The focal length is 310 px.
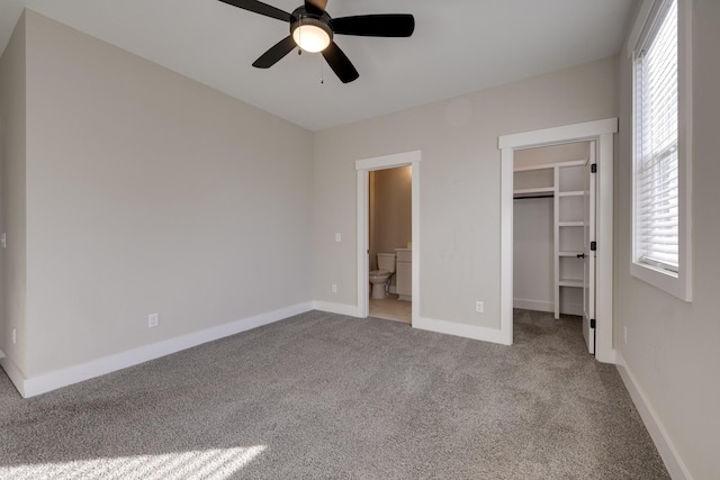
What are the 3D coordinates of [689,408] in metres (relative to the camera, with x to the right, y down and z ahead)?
(1.38, 0.71, 1.29)

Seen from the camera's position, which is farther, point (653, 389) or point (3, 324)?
point (3, 324)

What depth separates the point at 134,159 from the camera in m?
2.60

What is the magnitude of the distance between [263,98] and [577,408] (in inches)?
152

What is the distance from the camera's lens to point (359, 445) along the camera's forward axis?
1.61m

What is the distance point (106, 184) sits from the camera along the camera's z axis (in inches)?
96.1

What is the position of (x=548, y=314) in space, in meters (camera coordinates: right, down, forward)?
(2.50, 0.99, 4.10)

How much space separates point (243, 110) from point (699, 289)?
387cm

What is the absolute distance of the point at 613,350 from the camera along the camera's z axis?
2.58 metres

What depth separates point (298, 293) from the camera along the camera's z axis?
423cm

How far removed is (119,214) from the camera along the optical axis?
2.52 meters

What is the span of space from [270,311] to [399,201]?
121 inches

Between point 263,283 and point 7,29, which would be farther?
point 263,283

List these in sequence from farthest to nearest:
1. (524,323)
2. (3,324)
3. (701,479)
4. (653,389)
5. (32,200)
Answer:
1. (524,323)
2. (3,324)
3. (32,200)
4. (653,389)
5. (701,479)

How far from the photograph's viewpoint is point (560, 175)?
3982 mm

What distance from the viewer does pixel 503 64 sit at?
271 centimetres

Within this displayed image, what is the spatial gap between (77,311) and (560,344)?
13.6 ft

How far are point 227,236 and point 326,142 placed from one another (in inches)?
76.2

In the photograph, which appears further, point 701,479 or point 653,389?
point 653,389

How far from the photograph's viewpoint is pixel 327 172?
14.3ft

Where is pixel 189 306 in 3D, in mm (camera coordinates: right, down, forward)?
(-1669, 650, 3020)

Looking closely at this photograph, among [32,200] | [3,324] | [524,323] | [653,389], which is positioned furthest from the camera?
[524,323]

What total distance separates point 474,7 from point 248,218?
113 inches
